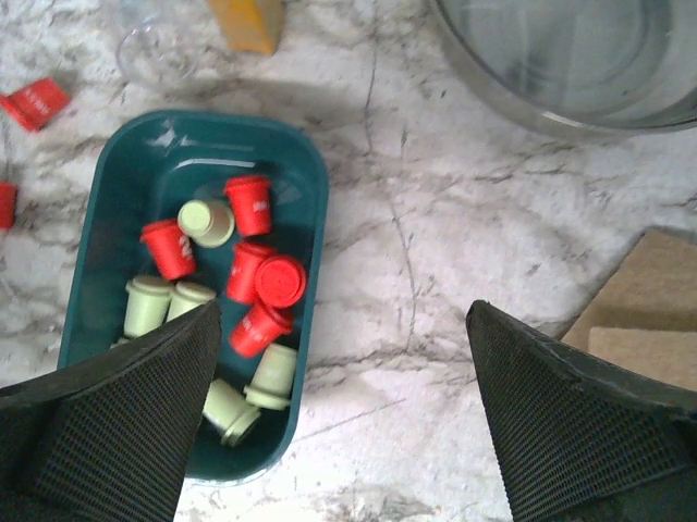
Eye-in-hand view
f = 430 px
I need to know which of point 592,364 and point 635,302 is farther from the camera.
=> point 635,302
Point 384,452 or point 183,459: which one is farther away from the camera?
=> point 384,452
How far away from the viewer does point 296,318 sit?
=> 34.1 cm
